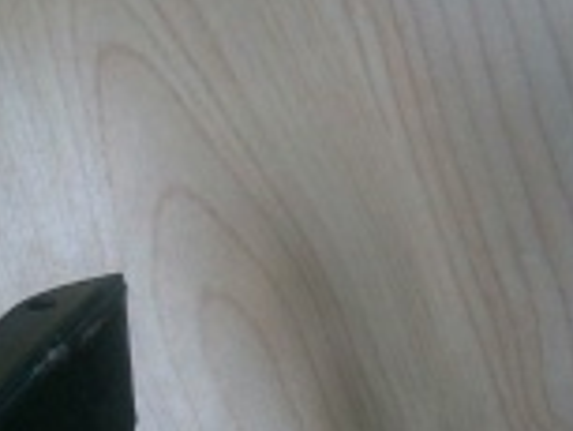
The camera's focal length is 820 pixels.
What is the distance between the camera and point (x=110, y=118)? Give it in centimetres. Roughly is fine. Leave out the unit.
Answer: 16
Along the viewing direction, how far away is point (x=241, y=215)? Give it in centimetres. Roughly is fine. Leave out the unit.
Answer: 16
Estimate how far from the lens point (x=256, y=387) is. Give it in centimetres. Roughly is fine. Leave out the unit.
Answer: 16
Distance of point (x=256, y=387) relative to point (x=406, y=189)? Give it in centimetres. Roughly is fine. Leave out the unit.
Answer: 5
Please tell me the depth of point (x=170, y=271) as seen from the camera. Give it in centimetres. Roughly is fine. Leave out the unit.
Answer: 16
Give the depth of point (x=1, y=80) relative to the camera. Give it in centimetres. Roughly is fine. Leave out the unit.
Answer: 16
